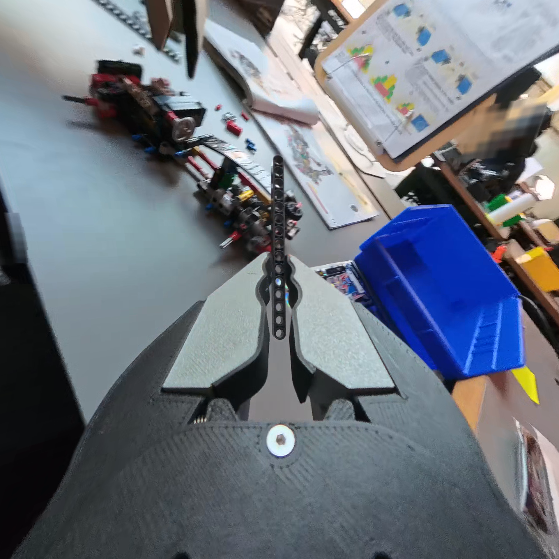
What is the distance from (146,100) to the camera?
0.216 m

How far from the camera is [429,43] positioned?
0.480 meters

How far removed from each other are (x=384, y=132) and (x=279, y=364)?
0.543 metres

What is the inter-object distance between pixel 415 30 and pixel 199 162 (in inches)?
22.61

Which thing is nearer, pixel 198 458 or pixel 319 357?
pixel 198 458

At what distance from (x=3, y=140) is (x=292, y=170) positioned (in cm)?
31.3

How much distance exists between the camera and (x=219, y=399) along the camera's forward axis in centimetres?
6.0

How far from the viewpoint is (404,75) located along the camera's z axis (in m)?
0.493

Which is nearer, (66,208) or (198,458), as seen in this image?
(198,458)

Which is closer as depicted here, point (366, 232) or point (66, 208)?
point (66, 208)

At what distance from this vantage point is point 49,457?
178mm

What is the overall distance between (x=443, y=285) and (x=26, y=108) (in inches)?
26.12

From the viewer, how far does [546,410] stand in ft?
1.046

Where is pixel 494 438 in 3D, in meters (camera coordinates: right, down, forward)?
(0.194, 0.144, 0.212)

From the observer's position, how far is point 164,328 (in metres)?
0.167

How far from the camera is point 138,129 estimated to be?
228 millimetres

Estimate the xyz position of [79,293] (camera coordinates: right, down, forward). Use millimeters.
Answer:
(-127, 9, 149)
